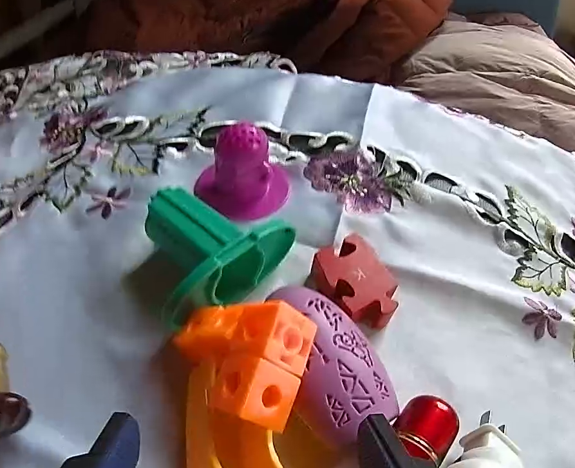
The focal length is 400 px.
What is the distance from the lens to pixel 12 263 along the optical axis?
18.9 cm

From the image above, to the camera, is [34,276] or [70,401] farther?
[34,276]

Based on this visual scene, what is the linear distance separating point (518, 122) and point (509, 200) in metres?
0.206

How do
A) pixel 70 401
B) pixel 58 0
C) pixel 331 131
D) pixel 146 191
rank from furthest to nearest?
pixel 58 0 → pixel 331 131 → pixel 146 191 → pixel 70 401

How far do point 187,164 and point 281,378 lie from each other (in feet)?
0.567

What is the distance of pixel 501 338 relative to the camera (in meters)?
0.184

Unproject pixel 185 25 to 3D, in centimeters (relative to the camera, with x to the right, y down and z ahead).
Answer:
(-15.0, -34.5, 56.4)

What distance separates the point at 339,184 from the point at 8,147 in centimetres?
26.9

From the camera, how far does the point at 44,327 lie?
0.545 feet

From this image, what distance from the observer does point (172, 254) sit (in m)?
0.181

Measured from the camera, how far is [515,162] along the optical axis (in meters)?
0.292

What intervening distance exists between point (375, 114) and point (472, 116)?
113 millimetres

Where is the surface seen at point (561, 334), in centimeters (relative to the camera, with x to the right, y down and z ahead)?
(16.2, 4.9, 18.6)

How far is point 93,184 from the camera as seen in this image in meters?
0.237

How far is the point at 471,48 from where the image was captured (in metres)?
0.477

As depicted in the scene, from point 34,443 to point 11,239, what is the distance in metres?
0.131

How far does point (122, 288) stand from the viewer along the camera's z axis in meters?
0.185

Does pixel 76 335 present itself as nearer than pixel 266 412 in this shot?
No

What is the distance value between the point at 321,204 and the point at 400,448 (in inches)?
6.40

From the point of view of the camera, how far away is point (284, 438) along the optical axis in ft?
0.470

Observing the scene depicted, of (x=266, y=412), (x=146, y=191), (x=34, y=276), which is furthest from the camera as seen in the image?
(x=146, y=191)

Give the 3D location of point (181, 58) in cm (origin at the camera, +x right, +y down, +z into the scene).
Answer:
(-10.1, -18.4, 36.9)

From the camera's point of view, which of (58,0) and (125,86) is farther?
(58,0)
